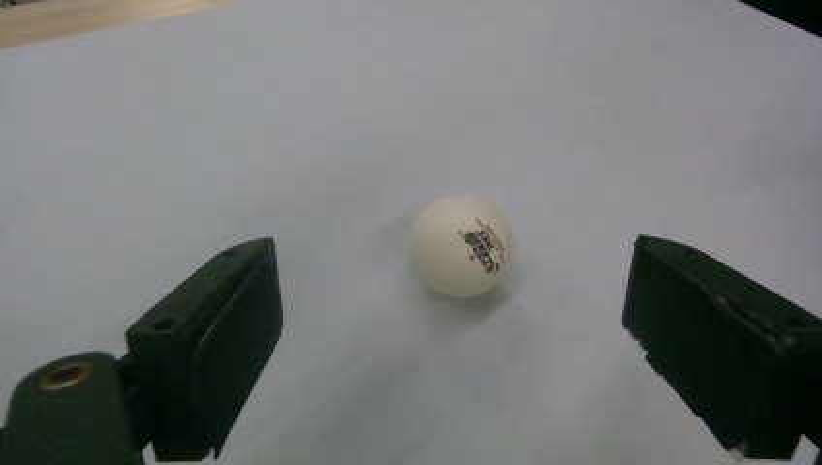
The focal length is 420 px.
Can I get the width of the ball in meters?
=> 0.037
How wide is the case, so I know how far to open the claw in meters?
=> not visible
